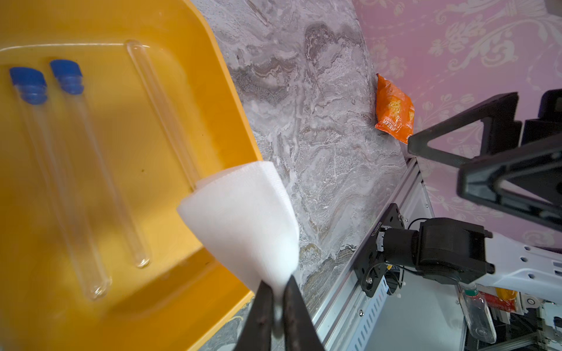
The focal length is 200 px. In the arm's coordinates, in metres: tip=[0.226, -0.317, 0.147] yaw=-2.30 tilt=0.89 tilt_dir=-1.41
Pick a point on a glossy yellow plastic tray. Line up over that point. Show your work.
Glossy yellow plastic tray: pixel (166, 304)
Spot straight below the gripper: (199, 246)
Error right in the picture ≈ -0.026 m
Error up in the picture ≈ -0.040 m
Picture right, in the arm's axes = (cos(yaw), sin(yaw)) = (cos(-2.30), sin(-2.30)) = (-0.666, -0.746)
Picture up, in the arm's axes = (-sin(yaw), cos(yaw)) = (0.746, -0.666)
Move = error right · picture right + error up · picture up = -0.026 · (-0.666, -0.746) + (-0.040) · (0.746, -0.666) = (-0.013, 0.046) m
New position = tip + move = (0.226, -0.317) + (-0.013, 0.046) = (0.213, -0.271) m
Distance to move = √((-0.013)² + 0.046²) = 0.048 m
Lined up already (within 0.02 m)? 0.048 ≥ 0.02, so no
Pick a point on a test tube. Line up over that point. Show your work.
Test tube: pixel (67, 72)
Spot straight below the gripper: (199, 246)
Error right in the picture ≈ -0.107 m
Error up in the picture ≈ 0.130 m
Picture right, in the arm's axes = (cos(yaw), sin(yaw)) = (cos(-2.30), sin(-2.30)) = (-0.666, -0.746)
Picture up, in the arm's axes = (-sin(yaw), cos(yaw)) = (0.746, -0.666)
Move = error right · picture right + error up · picture up = -0.107 · (-0.666, -0.746) + 0.130 · (0.746, -0.666) = (0.168, -0.007) m
New position = tip + move = (0.226, -0.317) + (0.168, -0.007) = (0.394, -0.324) m
Distance to move = √(0.168² + (-0.007)²) = 0.168 m
Lined up already (within 0.02 m)? 0.168 ≥ 0.02, so no
